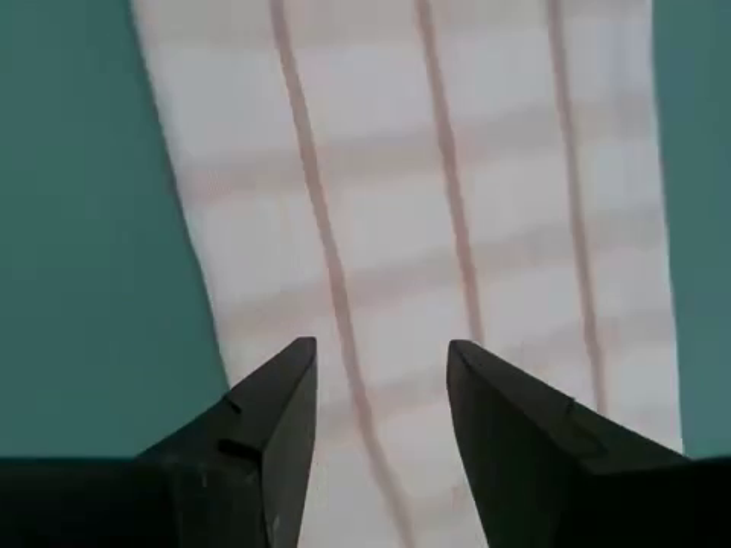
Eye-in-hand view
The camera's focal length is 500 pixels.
Current distance from fingertips to the strip at (381,471)?
15.9 cm
Current distance from fingertips to the cloth at (411,137)?
14.4 cm
